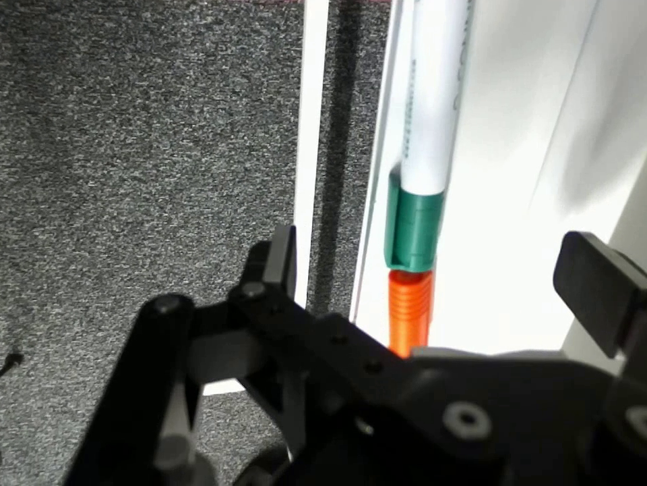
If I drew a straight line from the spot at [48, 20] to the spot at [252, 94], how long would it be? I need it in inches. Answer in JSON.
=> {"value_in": 12.3}
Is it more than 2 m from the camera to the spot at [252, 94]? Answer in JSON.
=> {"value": false}
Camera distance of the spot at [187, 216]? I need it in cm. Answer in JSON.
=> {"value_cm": 87.5}
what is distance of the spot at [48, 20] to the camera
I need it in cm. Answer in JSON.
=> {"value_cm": 67.0}
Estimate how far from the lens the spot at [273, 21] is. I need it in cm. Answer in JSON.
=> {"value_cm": 73.9}
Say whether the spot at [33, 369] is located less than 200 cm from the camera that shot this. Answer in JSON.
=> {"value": true}
